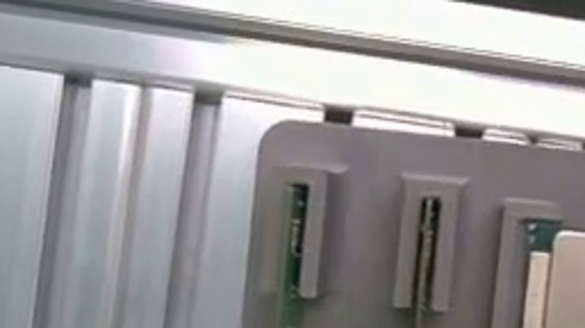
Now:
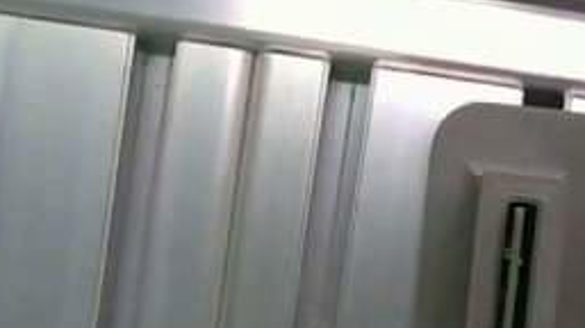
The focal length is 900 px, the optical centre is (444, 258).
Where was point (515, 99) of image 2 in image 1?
[318, 117]
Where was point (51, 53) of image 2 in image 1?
[7, 88]
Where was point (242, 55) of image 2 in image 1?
[135, 89]
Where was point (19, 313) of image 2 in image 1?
out of view
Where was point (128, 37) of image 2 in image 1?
[59, 77]
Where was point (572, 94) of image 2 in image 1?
[358, 114]
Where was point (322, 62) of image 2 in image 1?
[188, 93]
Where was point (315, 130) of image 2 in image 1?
[184, 142]
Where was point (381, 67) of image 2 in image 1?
[227, 95]
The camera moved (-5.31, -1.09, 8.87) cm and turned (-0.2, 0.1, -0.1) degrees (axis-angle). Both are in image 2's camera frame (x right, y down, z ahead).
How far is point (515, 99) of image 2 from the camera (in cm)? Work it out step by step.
Match in image 1: (318, 117)
Lens distortion: small
Corrected for the turn = (318, 117) rotated by (0.2, -0.1, 0.1) degrees = (317, 114)
Shift in x = 317 - 515 = -198 px
Pixels from centre = 317 - 444 = -127 px
Depth = (focal length × move right - pixels from centre × move ahead) / shift = (900 × (-5.31) - (-127) × 8.87) / (-198) = (-4779 - (-1126.49)) / (-198) = -3652.51 / (-198) = 18.4 cm
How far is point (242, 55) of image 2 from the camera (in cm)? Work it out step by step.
Match in image 1: (135, 89)
Lens distortion: small
Corrected for the turn = (135, 89) rotated by (0.2, -0.1, 0.1) degrees = (133, 85)
Shift in x = 133 - 242 = -109 px
Pixels from centre = 133 - 444 = -311 px
Depth = (focal length × move right - pixels from centre × move ahead) / shift = (900 × (-5.31) - (-311) × 8.87) / (-109) = (-4779 - (-2758.57)) / (-109) = -2020.43 / (-109) = 18.5 cm
